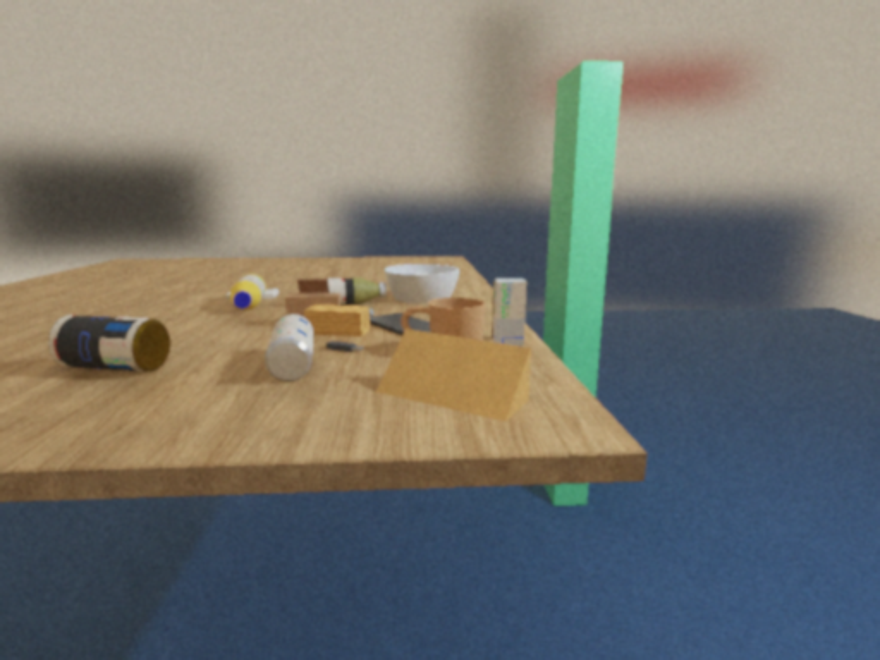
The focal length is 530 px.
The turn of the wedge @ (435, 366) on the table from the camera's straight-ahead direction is 60 degrees.
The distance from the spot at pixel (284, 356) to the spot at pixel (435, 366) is 17.7cm.
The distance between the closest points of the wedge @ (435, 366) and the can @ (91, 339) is 28.6cm.
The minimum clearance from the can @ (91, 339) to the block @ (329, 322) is 20.1cm.
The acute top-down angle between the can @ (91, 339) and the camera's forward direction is 81 degrees.
